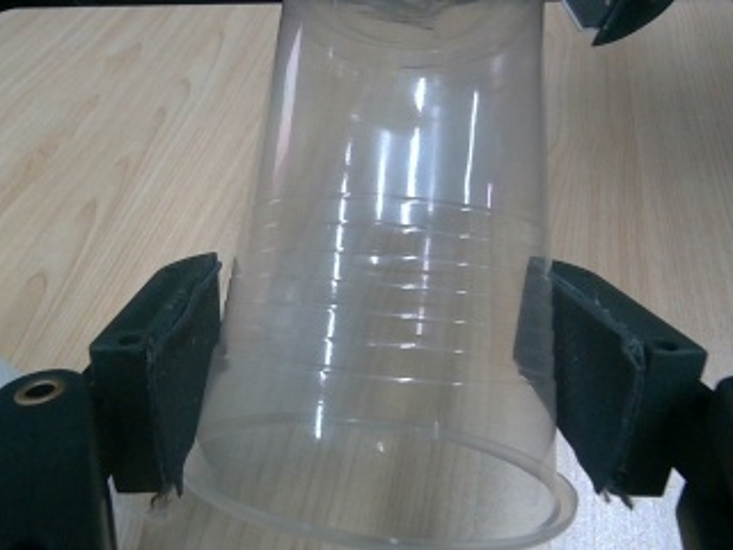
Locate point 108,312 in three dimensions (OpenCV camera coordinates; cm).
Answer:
(-11.5, 1.7, 21.2)

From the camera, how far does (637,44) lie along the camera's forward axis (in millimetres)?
305

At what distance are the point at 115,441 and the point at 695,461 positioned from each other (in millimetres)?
80

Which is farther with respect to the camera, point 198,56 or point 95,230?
point 198,56

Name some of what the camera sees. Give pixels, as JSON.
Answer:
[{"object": "clear plastic cup", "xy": [390, 285]}]

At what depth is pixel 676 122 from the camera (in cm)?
26.0

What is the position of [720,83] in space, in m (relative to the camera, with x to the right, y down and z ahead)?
(0.186, -0.101, 0.277)

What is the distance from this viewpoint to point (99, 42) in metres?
0.373

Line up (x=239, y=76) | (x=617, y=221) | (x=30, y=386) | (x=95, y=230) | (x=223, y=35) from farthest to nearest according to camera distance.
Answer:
(x=223, y=35), (x=239, y=76), (x=95, y=230), (x=617, y=221), (x=30, y=386)

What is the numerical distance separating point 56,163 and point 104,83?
0.278 feet

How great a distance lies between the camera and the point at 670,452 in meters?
0.074

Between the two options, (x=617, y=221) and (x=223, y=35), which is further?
(x=223, y=35)

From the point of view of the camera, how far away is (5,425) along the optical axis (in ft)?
0.186

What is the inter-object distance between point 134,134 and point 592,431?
11.79 inches

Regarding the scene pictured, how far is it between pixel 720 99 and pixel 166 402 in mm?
307

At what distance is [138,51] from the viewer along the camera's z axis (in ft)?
1.174

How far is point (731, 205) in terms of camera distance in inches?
8.87

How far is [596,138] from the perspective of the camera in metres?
0.257
